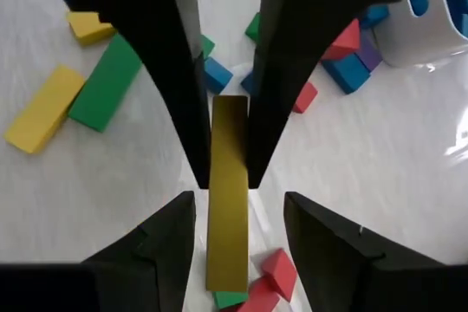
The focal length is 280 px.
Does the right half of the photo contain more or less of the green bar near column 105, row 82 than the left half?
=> Less.
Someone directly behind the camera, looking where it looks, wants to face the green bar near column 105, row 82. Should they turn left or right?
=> Left.
